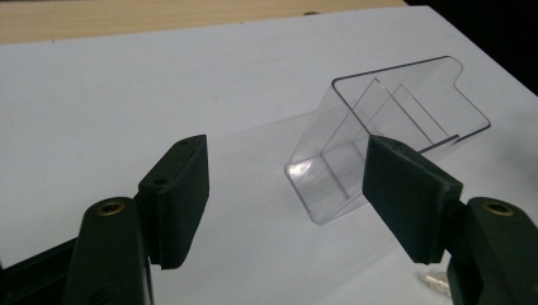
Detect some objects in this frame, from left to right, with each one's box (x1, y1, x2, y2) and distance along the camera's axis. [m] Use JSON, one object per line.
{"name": "clear plastic container", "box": [285, 57, 490, 225], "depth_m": 0.205}
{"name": "small silver metallic object", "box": [419, 271, 450, 296], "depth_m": 0.219}

